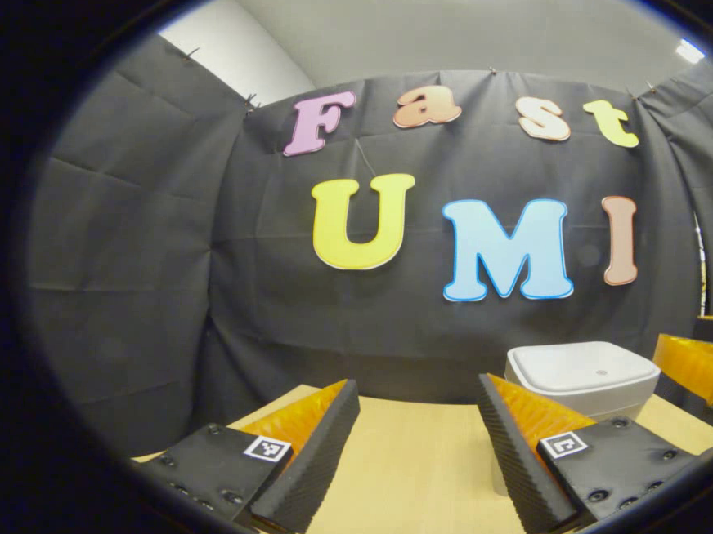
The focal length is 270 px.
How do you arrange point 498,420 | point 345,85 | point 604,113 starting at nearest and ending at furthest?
point 498,420 → point 604,113 → point 345,85

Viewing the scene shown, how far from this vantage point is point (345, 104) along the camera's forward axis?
0.992m

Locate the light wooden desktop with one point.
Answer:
[415, 471]

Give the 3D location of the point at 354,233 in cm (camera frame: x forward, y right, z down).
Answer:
(85.9, -0.9, -12.7)

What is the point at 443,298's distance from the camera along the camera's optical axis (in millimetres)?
738

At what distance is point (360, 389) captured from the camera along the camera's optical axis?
0.814 metres

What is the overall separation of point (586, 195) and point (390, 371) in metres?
0.955

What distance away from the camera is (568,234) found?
61.4 cm

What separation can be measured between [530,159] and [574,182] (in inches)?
7.25

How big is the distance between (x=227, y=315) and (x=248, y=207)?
519 mm

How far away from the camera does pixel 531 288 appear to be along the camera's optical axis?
644 millimetres

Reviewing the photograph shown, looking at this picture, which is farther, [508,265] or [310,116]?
[310,116]

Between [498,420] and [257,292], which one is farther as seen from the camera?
[257,292]

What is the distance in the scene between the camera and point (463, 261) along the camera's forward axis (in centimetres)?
72.9

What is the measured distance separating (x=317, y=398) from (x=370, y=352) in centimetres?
71.7

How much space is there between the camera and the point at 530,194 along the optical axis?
2.213ft

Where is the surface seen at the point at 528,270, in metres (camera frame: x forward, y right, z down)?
(0.654, 0.506, 0.014)

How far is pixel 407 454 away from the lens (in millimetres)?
447
